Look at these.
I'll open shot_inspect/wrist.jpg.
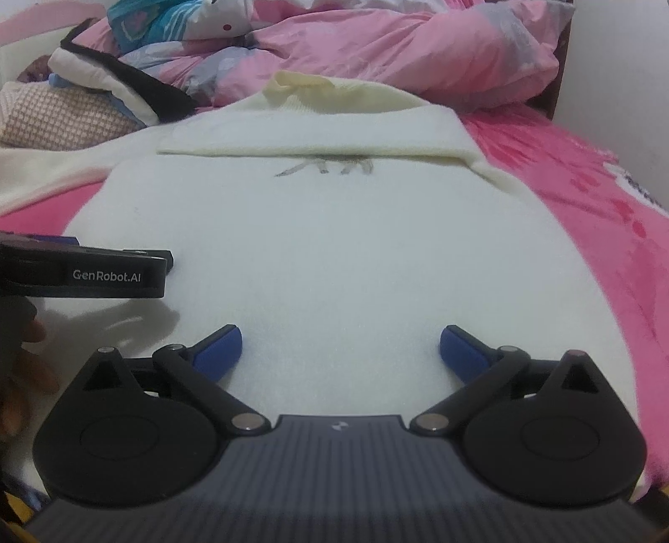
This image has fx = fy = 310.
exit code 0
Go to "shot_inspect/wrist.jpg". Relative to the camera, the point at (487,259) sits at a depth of 7.6 inches.
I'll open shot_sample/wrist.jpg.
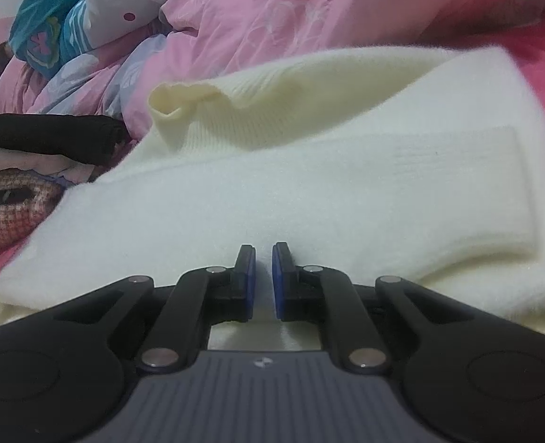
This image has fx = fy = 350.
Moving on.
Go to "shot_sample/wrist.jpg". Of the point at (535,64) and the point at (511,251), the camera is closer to the point at (511,251).
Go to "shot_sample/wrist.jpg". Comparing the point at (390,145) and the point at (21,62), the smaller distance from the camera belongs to the point at (390,145).
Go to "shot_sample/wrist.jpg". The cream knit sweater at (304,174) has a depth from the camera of 7.0 inches.
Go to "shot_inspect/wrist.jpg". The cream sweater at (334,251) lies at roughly 8.0 inches from the camera.
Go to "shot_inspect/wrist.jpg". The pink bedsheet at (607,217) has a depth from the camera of 11.1 inches.
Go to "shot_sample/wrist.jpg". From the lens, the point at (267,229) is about 6.4 inches away.
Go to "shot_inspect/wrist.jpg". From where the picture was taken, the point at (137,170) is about 11.8 inches away.
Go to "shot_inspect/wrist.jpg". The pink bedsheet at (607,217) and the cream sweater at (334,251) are 14.2 inches apart.
